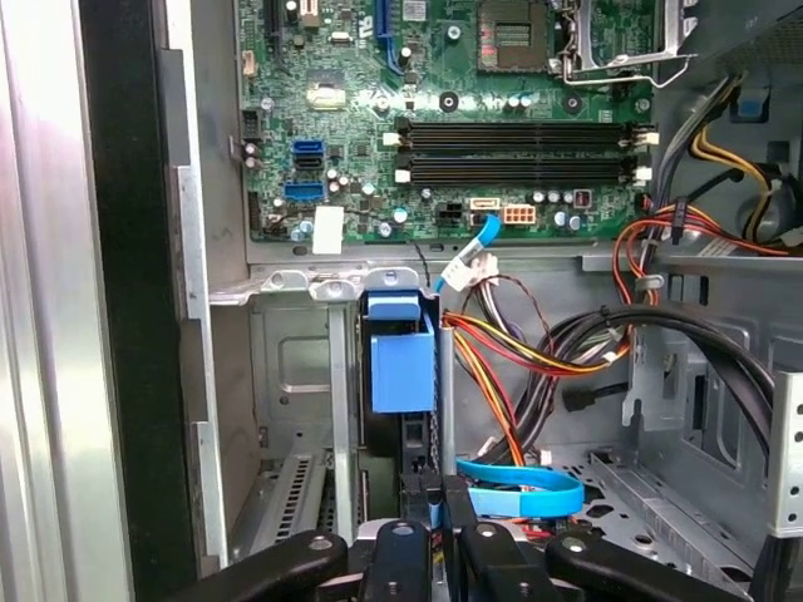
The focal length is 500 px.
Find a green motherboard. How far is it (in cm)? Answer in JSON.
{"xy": [355, 87], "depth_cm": 29.1}
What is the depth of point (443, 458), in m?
0.18
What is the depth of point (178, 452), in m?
0.15
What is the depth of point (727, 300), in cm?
24.8
